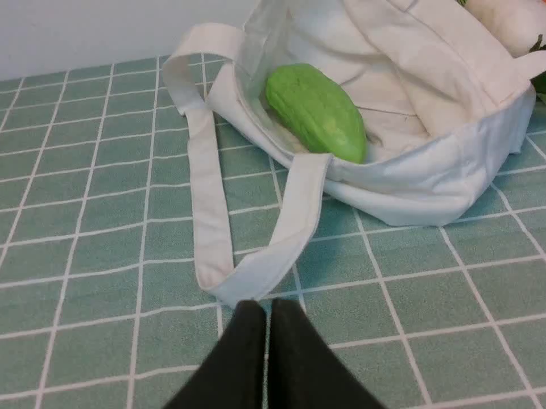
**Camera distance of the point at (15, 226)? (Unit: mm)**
Roughly 355mm.

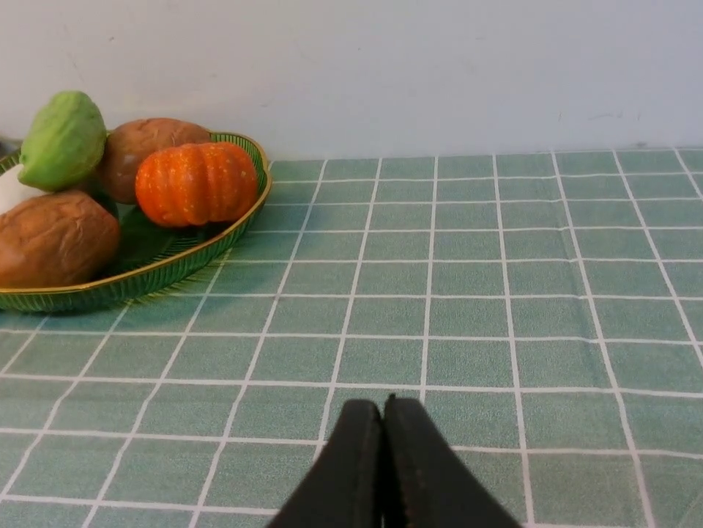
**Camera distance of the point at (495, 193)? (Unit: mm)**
Roughly 533mm.

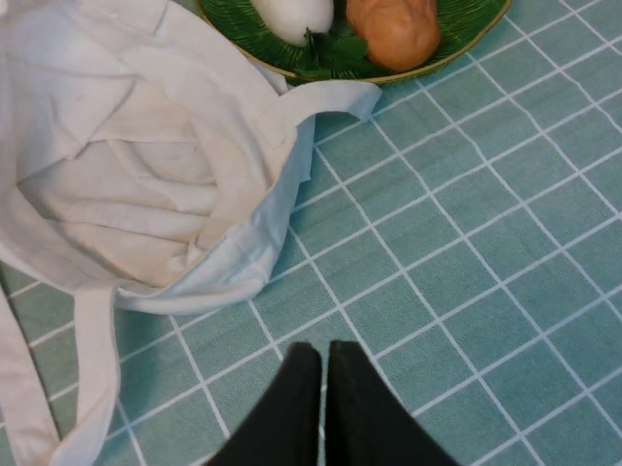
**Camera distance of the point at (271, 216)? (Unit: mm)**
Roughly 340mm.

